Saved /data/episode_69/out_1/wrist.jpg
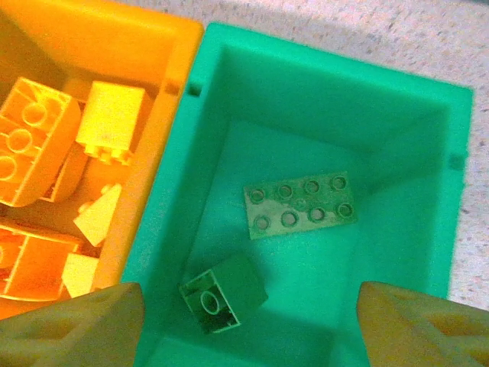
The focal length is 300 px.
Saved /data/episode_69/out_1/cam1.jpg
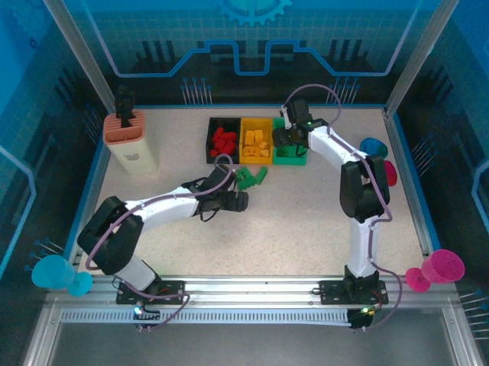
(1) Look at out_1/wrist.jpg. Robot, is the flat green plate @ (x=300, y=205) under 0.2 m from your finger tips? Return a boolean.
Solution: True
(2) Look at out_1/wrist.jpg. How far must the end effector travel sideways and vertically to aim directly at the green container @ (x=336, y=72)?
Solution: Right 0.037 m, up 0.059 m
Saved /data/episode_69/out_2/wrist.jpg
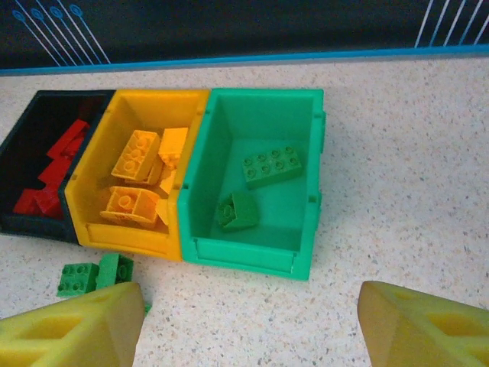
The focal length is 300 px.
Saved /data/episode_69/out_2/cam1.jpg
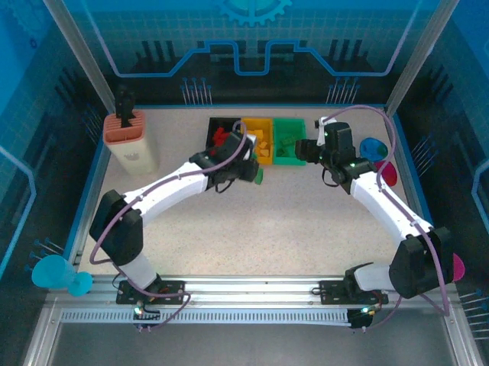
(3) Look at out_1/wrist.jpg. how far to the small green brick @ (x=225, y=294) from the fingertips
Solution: 0.063 m
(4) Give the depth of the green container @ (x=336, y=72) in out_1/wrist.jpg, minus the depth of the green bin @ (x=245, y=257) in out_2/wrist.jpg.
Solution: -0.145 m
